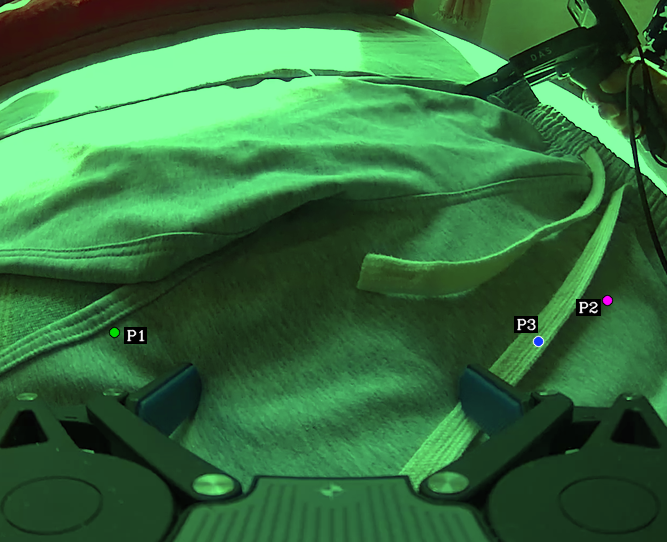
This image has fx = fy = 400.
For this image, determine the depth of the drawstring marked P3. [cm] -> 15.3 cm
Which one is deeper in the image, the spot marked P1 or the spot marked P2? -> the spot marked P2
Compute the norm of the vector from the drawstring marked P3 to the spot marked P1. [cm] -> 17.7 cm
